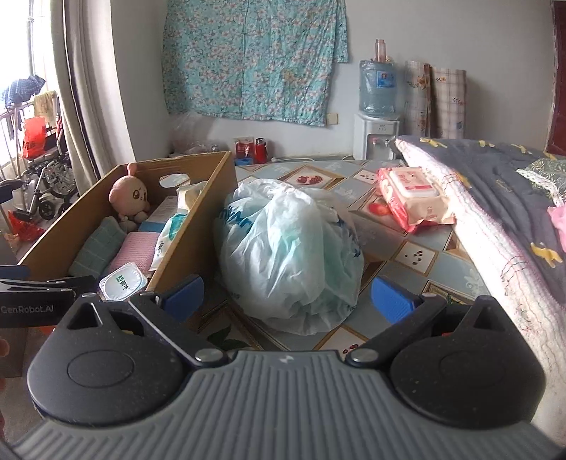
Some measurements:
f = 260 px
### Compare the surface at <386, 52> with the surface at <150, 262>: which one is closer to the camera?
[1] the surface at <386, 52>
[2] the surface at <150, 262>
[2] the surface at <150, 262>

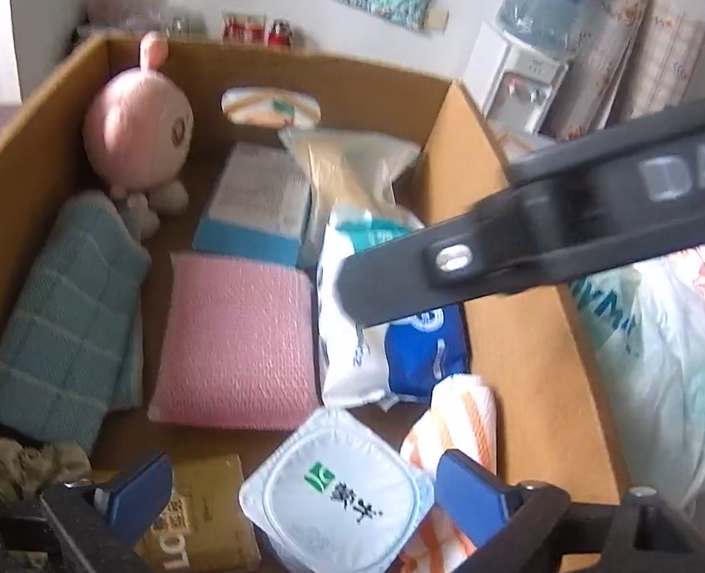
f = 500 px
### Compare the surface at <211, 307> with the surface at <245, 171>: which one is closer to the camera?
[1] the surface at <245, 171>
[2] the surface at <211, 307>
[2] the surface at <211, 307>

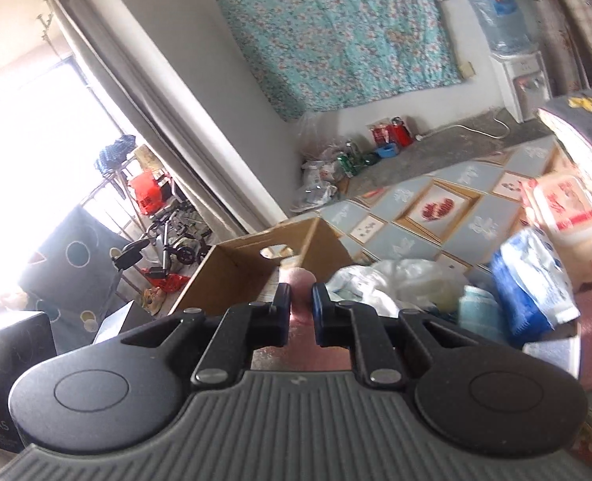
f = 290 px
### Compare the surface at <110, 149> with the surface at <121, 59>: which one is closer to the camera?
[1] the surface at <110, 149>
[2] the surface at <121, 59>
[2] the surface at <121, 59>

